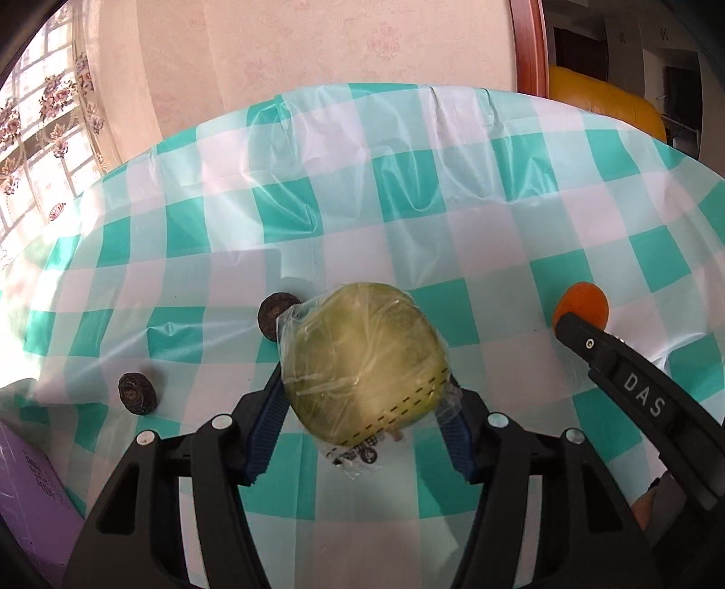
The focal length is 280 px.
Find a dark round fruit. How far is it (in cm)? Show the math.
Position in the image: (275, 303)
Endpoints: (262, 333), (287, 293)
Span in pixels = √((287 − 262)² + (333 − 293)²) = 47 px
Actual span ≈ 3.7 cm
Distance = focal length × actual span ÷ span in pixels = 280 × 3.7 ÷ 47 = 22.0 cm
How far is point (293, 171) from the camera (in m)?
0.213
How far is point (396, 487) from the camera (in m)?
0.127
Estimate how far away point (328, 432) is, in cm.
8.4
